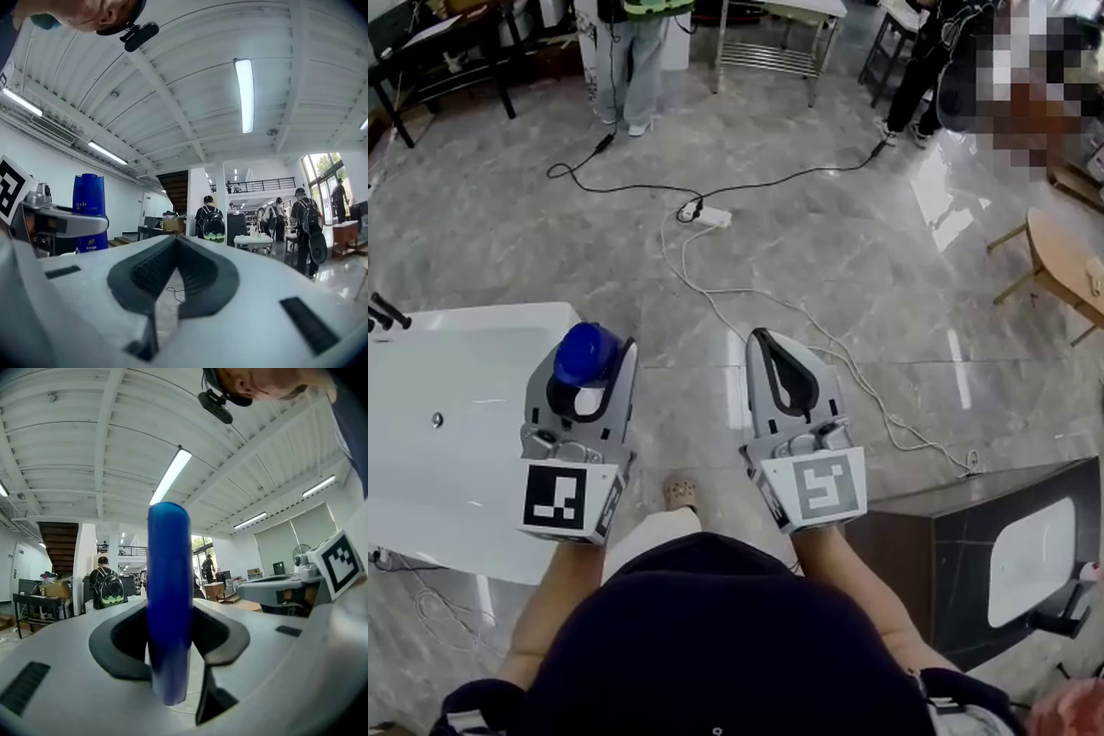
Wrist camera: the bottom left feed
Q: Which is nearer in depth, the spot at pixel (235, 517) or the spot at pixel (132, 509)?
A: spot at pixel (132, 509)
Q: Does the camera see the spot at pixel (68, 532) from a shorter distance than the spot at pixel (246, 526)?
A: Yes
Q: distance camera the spot at pixel (72, 499)
(Unit: feet)
A: 5
Q: I'd like the distance from the camera to the spot at pixel (90, 509). (Unit: feet)
A: 6
